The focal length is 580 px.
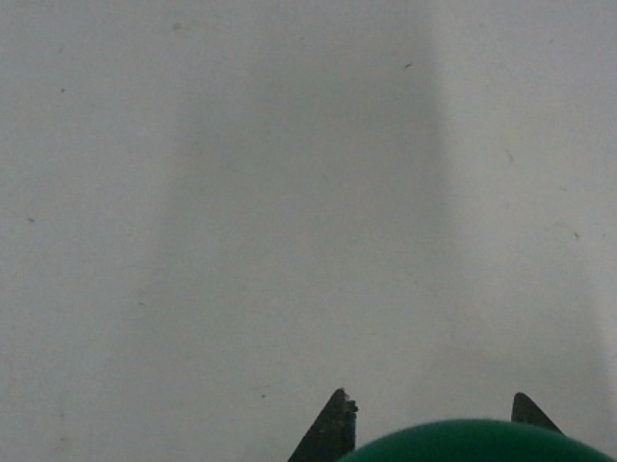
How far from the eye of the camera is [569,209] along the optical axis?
5.25 inches

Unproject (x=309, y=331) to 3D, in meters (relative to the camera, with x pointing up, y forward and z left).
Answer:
(-0.022, 0.125, 0.000)

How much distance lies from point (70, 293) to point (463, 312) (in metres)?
0.088

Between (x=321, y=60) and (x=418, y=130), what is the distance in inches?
1.33

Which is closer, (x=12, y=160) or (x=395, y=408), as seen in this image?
(x=395, y=408)

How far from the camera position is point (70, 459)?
0.118m

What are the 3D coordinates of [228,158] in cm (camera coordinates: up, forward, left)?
(1.8, 14.7, 1.9)

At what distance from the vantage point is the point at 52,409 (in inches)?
4.82

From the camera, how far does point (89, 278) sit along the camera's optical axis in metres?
0.135

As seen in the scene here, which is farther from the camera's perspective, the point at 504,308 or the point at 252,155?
the point at 252,155

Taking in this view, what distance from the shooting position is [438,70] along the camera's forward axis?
0.156 metres

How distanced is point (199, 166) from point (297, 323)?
4.8 centimetres

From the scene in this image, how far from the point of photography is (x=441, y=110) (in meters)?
0.150

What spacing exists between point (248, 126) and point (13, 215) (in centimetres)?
5.9

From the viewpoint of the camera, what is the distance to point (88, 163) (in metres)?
0.149

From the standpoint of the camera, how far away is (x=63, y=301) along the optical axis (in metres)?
0.133

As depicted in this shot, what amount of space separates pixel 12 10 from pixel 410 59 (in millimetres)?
110

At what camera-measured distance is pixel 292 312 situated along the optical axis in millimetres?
127

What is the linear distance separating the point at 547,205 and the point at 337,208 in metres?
0.051

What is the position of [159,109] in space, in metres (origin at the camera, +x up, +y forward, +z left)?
(0.031, 0.155, 0.038)

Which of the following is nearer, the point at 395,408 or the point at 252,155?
the point at 395,408
